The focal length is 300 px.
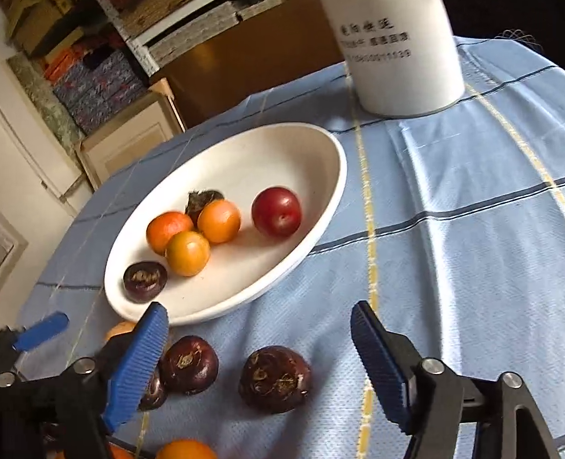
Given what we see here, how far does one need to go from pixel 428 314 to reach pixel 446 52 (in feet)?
0.877

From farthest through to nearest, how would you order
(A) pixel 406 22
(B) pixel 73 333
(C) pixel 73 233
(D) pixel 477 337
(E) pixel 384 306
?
(C) pixel 73 233 → (B) pixel 73 333 → (A) pixel 406 22 → (E) pixel 384 306 → (D) pixel 477 337

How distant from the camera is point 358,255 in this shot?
0.671ft

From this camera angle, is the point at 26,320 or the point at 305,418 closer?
the point at 305,418

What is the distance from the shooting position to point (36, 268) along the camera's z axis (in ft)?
3.378

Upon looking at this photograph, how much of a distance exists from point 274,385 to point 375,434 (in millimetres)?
60

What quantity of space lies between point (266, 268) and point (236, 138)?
204 millimetres

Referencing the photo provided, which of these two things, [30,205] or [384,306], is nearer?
[384,306]

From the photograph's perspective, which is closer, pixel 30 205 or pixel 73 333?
pixel 73 333

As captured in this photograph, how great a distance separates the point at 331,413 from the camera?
136mm

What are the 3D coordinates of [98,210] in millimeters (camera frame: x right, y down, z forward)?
(-371, -39, 530)

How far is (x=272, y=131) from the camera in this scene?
334 mm

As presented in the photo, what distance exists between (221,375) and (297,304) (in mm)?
71

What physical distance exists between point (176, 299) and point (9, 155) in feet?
4.713

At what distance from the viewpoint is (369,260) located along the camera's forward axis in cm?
19.8

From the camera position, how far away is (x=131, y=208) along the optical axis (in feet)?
1.487

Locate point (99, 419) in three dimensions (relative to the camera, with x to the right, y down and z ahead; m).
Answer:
(-0.045, 0.049, 0.054)

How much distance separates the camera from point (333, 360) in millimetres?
159

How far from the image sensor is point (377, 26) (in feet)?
0.769

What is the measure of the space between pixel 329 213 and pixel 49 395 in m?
0.176

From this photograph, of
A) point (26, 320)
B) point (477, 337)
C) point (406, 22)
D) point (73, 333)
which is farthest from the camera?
point (26, 320)

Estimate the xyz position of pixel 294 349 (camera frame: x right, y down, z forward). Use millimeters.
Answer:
(8, 74, 175)

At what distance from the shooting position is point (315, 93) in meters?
0.441
